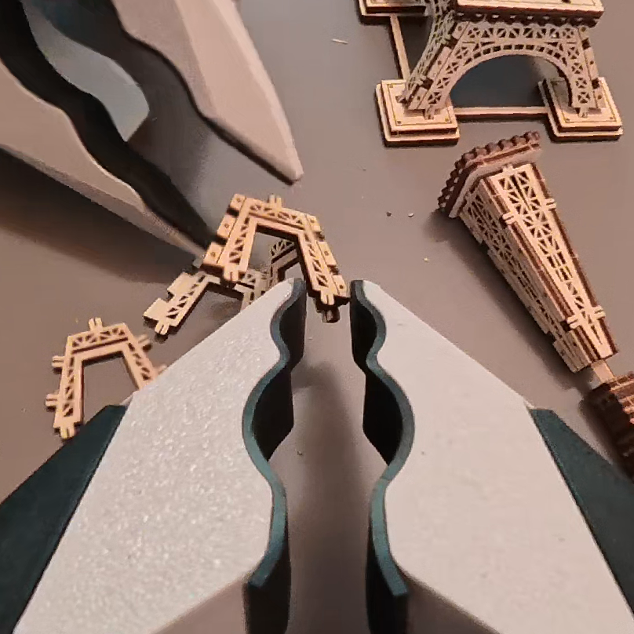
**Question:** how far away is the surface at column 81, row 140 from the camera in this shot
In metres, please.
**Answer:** About 0.163 m

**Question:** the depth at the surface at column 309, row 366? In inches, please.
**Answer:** About 6.8 in

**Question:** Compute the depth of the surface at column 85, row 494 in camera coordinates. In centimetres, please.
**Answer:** About 7.9 cm

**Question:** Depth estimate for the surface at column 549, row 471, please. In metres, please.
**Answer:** About 0.082 m

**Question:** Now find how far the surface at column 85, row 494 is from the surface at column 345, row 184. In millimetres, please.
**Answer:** About 145 mm

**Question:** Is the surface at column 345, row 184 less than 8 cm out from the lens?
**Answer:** No

